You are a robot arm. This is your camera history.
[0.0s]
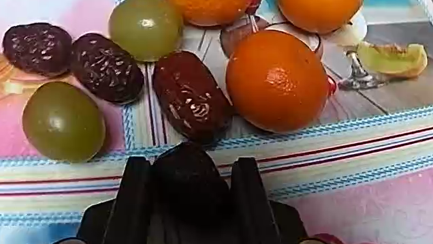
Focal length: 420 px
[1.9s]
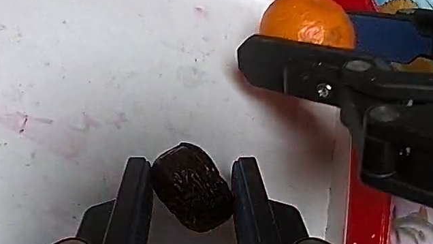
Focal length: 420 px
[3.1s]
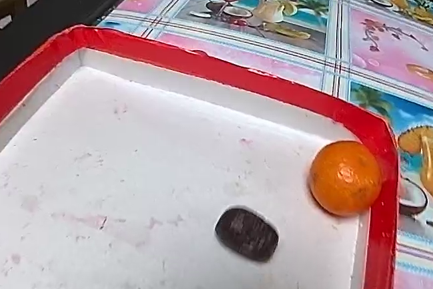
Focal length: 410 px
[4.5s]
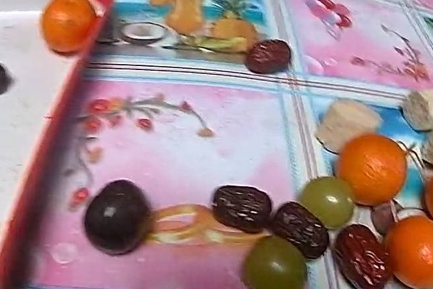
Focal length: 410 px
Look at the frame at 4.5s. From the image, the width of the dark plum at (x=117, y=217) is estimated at 0.03 meters.
